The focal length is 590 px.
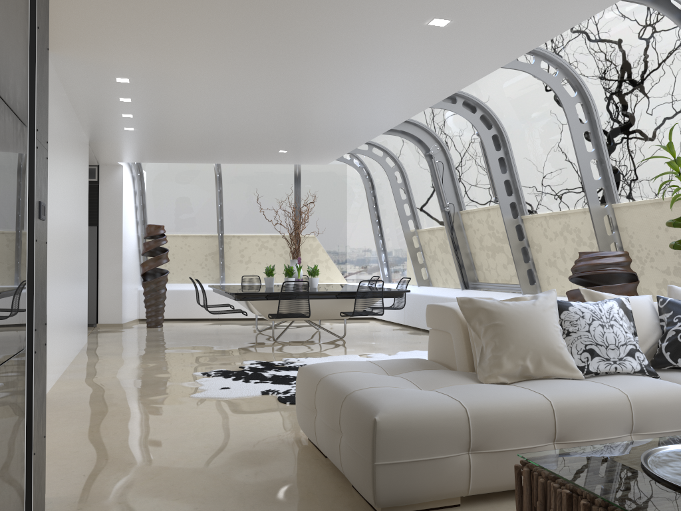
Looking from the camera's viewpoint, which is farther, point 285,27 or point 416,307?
point 416,307

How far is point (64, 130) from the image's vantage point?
6.09m

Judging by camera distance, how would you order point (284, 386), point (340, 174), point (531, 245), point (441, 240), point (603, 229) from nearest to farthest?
point (284, 386), point (603, 229), point (531, 245), point (441, 240), point (340, 174)

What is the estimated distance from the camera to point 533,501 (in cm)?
204

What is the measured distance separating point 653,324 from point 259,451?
2527mm

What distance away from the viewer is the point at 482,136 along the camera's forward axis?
7.42 m

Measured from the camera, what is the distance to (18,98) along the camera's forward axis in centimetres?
194

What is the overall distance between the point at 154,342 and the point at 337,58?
5127mm

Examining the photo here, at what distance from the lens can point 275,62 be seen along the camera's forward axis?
17.1 ft

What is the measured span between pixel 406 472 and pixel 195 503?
100 centimetres

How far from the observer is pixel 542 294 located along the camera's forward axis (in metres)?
3.50

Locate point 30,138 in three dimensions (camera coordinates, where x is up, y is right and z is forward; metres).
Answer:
(0.43, -1.14, 2.17)

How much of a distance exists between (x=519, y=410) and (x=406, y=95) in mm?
4249

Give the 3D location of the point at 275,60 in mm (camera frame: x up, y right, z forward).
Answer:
(1710, -568, 5168)

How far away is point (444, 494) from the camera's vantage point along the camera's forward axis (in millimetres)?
2615

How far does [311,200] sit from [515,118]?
5.51m

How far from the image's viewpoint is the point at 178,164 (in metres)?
11.4

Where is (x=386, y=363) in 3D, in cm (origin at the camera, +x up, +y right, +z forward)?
(-68, 29, 374)

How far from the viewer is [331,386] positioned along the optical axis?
319cm

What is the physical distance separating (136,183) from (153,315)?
278cm

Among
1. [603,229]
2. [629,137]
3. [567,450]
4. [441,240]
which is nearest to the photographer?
[567,450]

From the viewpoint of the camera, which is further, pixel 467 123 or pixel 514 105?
pixel 467 123

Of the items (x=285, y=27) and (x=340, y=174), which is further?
(x=340, y=174)
